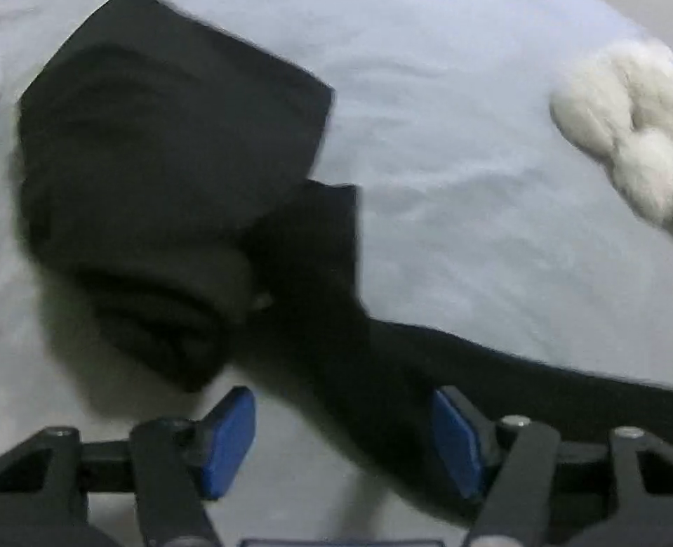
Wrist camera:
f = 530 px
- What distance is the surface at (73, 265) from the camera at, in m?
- Approximately 0.157 m.
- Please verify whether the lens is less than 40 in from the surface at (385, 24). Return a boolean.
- true
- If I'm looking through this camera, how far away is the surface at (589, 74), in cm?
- It's 45.7 cm away.
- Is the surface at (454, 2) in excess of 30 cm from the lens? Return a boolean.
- true
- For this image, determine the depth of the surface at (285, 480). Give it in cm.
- Roughly 17.8 cm.
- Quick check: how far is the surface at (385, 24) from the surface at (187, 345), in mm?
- Straight line: 400 mm.
